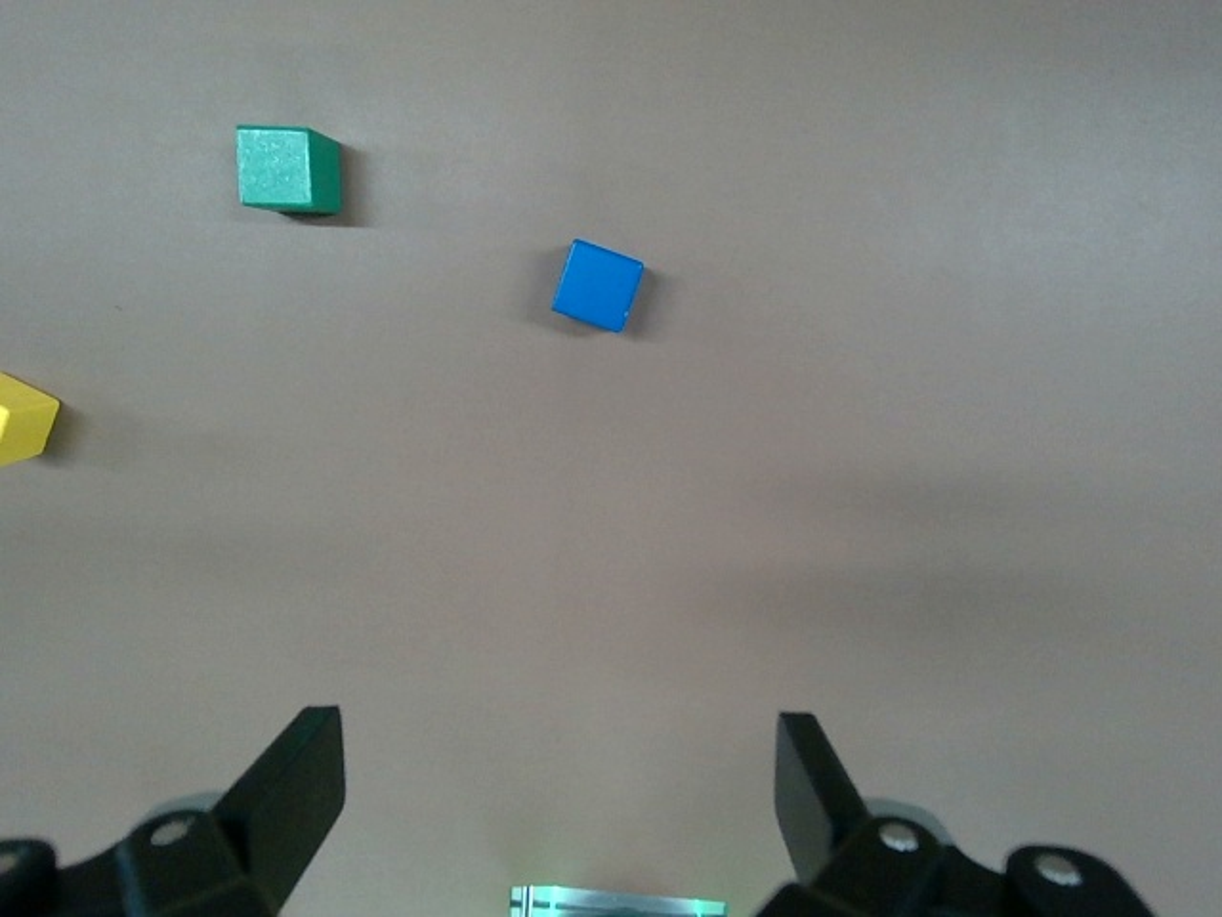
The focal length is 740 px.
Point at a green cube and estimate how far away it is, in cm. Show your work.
Location: (287, 163)
Endpoints: (237, 170), (338, 170)
Size in pixels = 338 - 237 = 101 px
Actual size: about 6.4 cm
Depth = focal length * actual size / size in pixels = 740 * 6.4 / 101 = 46.9 cm
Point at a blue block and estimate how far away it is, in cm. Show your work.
Location: (600, 277)
Endpoints: (586, 322), (610, 250)
Size in pixels = sqrt((610 - 586)^2 + (322 - 250)^2) = 76 px
Actual size: about 5.0 cm
Depth = focal length * actual size / size in pixels = 740 * 5.0 / 76 = 48.7 cm
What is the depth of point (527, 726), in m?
0.63
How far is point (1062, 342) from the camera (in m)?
0.55
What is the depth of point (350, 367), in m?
0.56
